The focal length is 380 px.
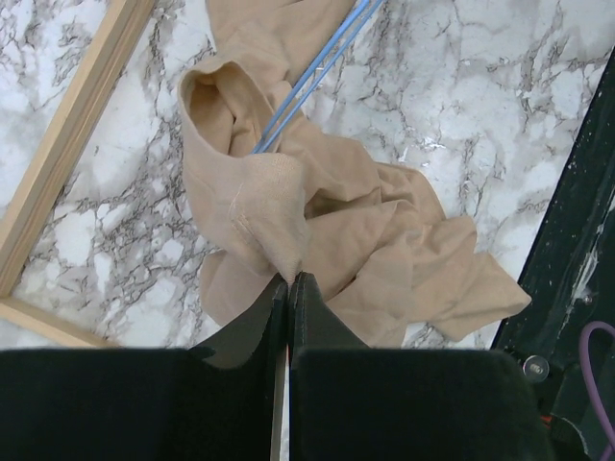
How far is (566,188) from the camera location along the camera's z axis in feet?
1.402

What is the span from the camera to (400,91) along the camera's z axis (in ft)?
1.354

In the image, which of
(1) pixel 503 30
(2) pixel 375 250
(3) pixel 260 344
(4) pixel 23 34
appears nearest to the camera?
(3) pixel 260 344

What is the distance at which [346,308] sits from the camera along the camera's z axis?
34.8 centimetres

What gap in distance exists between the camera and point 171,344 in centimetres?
38.9

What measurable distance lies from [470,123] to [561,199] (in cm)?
13.7

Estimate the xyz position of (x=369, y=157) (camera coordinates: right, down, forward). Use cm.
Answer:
(5.7, -7.7, 36.8)

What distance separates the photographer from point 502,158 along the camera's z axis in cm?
42.1

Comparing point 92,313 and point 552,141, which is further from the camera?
point 552,141

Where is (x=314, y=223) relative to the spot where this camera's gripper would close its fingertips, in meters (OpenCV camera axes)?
(0.011, -0.030, 0.206)

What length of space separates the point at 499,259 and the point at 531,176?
102 millimetres

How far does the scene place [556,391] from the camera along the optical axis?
0.417 meters

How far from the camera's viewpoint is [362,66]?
41.0 centimetres

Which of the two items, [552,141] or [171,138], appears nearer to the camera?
[171,138]

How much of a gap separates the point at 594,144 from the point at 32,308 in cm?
63.5

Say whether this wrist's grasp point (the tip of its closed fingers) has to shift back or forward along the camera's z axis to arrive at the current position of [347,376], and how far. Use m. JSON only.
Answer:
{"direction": "back", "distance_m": 0.117}

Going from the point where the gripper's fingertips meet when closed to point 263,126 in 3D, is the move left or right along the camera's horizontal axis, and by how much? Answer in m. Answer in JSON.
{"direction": "left", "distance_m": 0.034}

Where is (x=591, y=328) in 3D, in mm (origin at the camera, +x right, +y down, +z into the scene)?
(317, 105, 421)

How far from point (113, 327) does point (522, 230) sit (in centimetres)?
45.4

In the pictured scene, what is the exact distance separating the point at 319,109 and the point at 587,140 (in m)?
0.312

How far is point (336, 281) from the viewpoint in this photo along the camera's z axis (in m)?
0.352

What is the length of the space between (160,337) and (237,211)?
0.969 ft

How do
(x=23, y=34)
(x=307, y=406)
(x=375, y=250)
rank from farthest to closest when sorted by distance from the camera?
(x=23, y=34), (x=375, y=250), (x=307, y=406)

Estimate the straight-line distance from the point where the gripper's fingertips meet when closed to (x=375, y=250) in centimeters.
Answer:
22.1

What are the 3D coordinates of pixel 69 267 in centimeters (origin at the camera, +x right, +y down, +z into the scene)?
(-24.7, 3.3, 38.2)

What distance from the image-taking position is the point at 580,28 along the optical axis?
0.431 metres

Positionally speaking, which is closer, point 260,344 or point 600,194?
point 260,344
